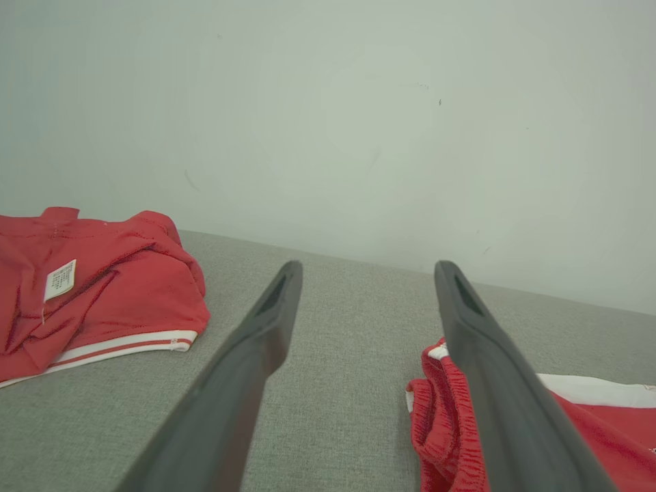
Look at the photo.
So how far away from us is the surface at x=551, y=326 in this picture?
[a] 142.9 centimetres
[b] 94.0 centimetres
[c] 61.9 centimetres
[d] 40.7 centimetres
d

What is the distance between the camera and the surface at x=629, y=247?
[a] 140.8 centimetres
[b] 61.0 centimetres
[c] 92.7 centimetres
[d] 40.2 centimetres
b

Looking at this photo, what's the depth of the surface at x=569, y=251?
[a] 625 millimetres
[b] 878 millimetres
a

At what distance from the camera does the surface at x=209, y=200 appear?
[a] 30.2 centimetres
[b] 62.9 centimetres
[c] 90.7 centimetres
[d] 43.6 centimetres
b

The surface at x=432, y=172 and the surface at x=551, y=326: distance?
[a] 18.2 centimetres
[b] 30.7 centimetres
b

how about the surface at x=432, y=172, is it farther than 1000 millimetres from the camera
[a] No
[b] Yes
a

